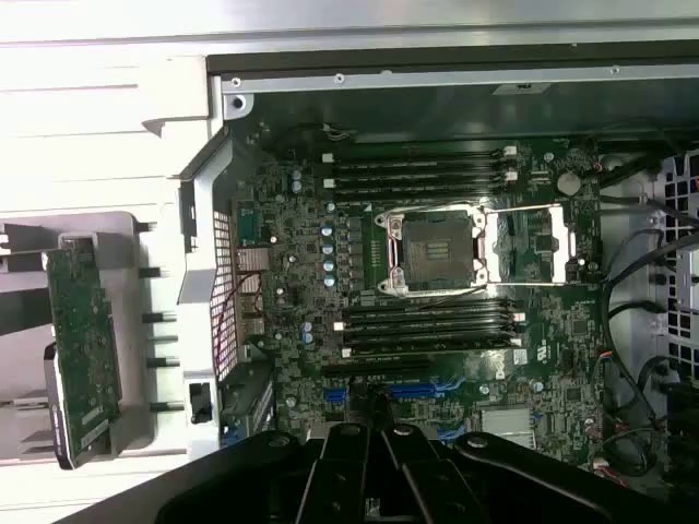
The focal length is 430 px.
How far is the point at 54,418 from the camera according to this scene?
0.972 feet

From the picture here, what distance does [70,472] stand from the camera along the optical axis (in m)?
0.376

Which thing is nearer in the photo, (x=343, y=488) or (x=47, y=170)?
(x=343, y=488)

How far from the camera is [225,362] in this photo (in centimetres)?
28.6

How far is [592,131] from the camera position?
1.149 feet

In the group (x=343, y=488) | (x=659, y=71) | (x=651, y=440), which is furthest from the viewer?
(x=651, y=440)

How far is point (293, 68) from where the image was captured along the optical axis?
20.6 centimetres

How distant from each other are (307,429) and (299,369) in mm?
52

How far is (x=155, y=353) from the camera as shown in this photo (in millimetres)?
378

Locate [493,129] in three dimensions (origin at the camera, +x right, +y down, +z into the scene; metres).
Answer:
(0.113, -0.108, 0.334)

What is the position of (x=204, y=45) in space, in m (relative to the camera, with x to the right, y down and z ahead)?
(-0.124, -0.192, 0.368)

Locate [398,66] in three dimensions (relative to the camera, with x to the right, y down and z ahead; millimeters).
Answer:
(24, -98, 208)

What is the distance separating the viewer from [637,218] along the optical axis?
37.9 centimetres

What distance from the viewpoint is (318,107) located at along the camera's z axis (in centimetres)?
24.8

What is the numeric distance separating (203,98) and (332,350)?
225 millimetres

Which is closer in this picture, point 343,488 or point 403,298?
point 343,488

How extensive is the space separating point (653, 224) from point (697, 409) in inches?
6.32

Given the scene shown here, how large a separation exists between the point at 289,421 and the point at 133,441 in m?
0.134

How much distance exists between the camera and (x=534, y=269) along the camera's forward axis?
0.362 meters

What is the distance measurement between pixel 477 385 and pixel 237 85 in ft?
0.974

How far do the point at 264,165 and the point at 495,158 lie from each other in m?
0.191

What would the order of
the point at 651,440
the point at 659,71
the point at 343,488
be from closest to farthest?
the point at 343,488, the point at 659,71, the point at 651,440
